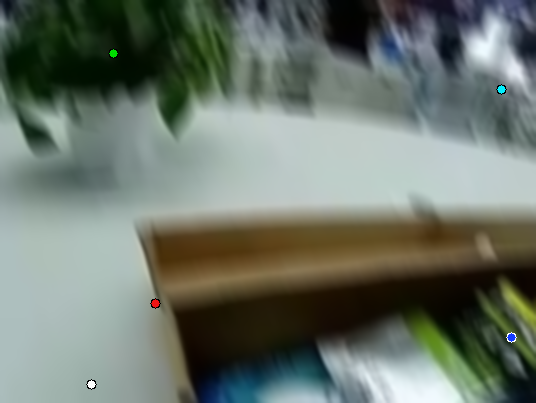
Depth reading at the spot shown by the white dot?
approx. 25.7 cm
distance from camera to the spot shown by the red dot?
approx. 34.0 cm
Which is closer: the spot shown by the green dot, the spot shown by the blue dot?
the spot shown by the blue dot
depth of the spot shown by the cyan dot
approx. 241.4 cm
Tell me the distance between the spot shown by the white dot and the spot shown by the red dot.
approx. 9.7 cm
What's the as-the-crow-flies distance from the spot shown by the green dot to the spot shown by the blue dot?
approx. 50.4 cm
